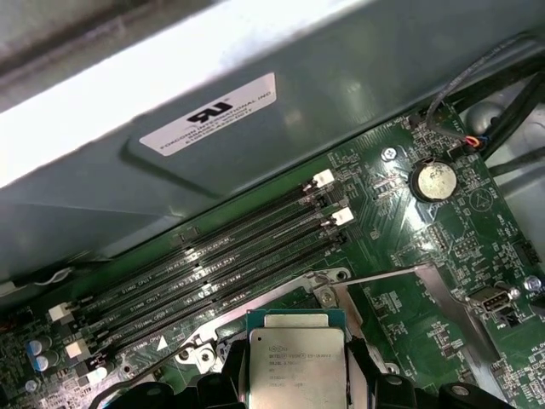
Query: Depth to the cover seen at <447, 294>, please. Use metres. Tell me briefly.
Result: 0.177 m.
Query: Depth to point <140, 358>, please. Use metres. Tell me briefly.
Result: 0.180 m.
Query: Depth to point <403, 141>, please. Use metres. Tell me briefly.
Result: 0.181 m.
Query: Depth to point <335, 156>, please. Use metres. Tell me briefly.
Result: 0.182 m.
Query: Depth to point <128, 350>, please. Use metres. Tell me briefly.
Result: 0.181 m.
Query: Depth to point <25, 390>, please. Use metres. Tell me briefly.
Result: 0.182 m.
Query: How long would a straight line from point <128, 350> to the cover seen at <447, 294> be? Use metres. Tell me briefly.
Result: Roughly 0.173 m in a straight line.
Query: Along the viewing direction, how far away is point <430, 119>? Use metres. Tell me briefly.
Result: 0.163 m, roughly.
